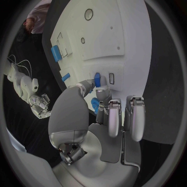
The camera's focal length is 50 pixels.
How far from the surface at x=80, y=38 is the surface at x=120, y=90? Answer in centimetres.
About 14.2 centimetres apart.

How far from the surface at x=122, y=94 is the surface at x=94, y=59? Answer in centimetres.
About 10.3 centimetres apart.

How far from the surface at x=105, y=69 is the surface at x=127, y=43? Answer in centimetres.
About 6.4 centimetres apart.

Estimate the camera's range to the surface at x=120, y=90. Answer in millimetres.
121 millimetres or so.

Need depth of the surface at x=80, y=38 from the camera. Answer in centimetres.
Depth: 9.9 centimetres.

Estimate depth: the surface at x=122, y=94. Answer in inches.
I'd say 5.1 inches.

